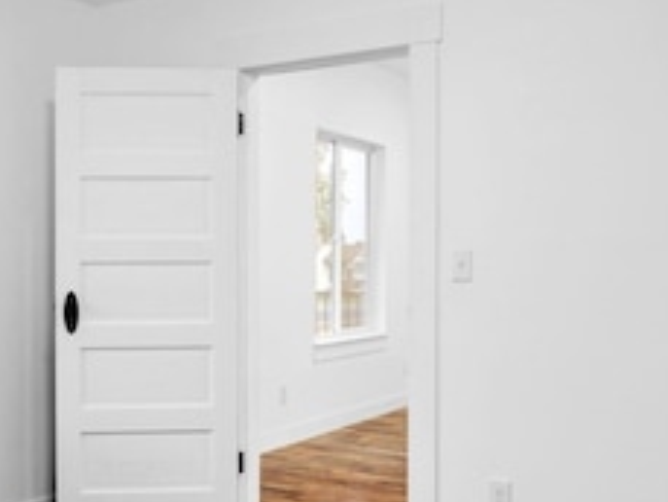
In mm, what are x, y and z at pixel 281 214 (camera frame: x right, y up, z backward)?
(-351, 228, -5872)

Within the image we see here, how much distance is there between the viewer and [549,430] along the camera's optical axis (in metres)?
3.32

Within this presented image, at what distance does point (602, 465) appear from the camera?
3.23m

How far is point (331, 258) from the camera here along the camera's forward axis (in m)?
6.78

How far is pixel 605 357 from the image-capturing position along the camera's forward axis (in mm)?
3236

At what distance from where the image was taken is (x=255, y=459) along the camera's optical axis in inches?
162

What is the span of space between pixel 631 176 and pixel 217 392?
1854 mm

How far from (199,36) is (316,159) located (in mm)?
2279

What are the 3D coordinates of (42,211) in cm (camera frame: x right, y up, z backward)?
(-133, 18, -410)

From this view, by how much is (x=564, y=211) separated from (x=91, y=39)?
240cm

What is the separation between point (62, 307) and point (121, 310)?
246 mm

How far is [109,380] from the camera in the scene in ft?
12.7

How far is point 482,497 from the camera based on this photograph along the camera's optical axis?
3.44 metres

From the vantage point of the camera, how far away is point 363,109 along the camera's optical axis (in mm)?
6835

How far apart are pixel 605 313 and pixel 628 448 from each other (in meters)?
0.45

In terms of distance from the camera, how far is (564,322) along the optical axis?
10.9 ft

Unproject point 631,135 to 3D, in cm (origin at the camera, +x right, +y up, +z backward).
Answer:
(97, 38, -321)
